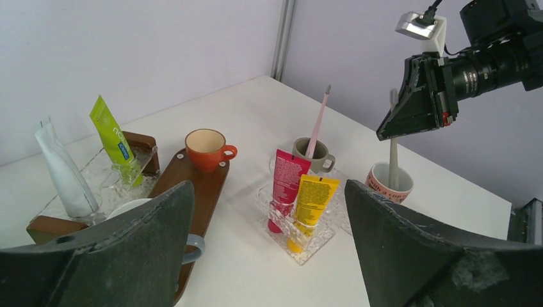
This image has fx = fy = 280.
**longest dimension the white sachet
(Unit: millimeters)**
116 mm

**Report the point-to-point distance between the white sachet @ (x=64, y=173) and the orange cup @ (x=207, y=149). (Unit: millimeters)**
199 mm

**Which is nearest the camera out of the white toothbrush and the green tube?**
the green tube

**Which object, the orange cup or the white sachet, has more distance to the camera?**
the orange cup

